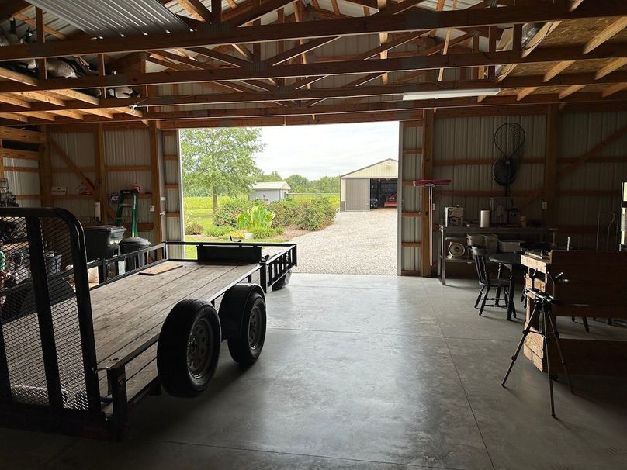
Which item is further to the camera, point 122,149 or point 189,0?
point 122,149

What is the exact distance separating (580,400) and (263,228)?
14962 millimetres

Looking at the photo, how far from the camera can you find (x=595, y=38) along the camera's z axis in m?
4.34

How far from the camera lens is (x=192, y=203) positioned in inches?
1032

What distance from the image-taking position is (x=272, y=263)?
18.1 ft

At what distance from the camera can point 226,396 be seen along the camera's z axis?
3463 mm

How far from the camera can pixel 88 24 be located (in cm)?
376

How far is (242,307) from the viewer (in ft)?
12.7

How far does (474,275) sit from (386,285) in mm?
2055

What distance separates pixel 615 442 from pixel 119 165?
32.5ft

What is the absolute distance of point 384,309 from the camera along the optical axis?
19.9 feet

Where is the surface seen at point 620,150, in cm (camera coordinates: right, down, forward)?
(586, -161, 769)

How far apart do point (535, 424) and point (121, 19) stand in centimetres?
488

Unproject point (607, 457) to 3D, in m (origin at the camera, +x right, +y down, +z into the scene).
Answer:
(1.93, 1.46, 2.64)

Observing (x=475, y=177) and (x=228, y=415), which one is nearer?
(x=228, y=415)

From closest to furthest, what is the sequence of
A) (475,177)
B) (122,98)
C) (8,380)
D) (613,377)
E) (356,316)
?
1. (8,380)
2. (613,377)
3. (356,316)
4. (122,98)
5. (475,177)

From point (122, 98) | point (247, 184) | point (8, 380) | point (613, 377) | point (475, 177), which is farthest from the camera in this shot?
point (247, 184)

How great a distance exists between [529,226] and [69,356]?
7587 millimetres

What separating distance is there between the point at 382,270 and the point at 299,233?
9605 millimetres

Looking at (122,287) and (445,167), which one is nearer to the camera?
(122,287)

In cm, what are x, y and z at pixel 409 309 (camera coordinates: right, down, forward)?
(143, 112, 602)

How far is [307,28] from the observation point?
3.80 m

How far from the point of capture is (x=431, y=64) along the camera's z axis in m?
4.70
